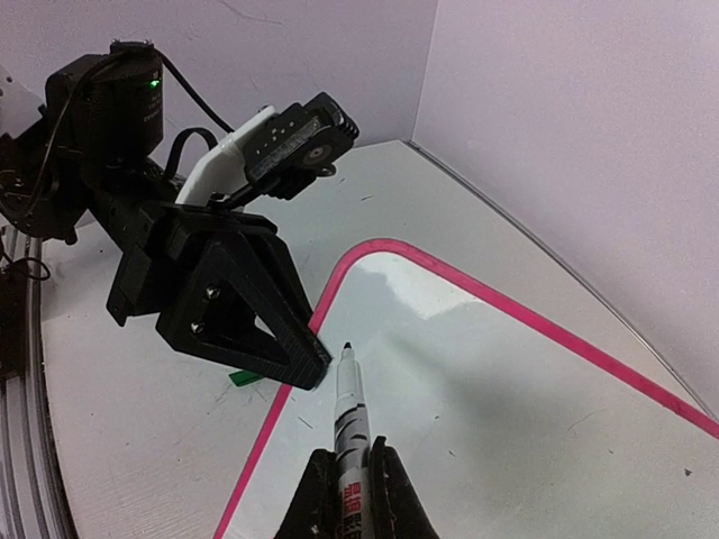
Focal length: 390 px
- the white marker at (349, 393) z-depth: 11 centimeters
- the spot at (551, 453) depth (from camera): 13 centimeters
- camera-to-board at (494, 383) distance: 14 centimeters
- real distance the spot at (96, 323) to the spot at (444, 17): 76 centimeters
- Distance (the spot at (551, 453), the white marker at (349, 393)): 9 centimeters
